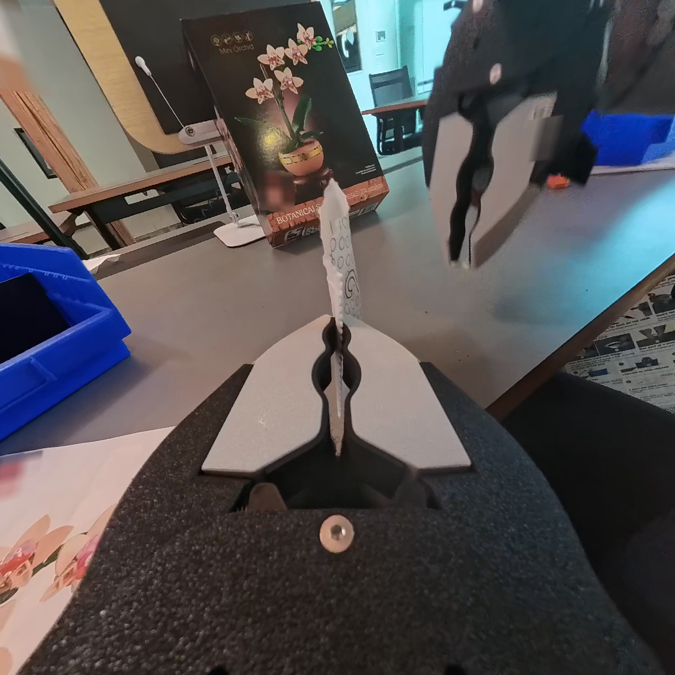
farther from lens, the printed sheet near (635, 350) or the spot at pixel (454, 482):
printed sheet near (635, 350)
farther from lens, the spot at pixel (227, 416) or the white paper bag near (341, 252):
white paper bag near (341, 252)
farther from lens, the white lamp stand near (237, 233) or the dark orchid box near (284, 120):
white lamp stand
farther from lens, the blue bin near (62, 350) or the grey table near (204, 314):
grey table
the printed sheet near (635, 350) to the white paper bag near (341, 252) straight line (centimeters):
85.7
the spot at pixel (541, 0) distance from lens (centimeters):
13.8
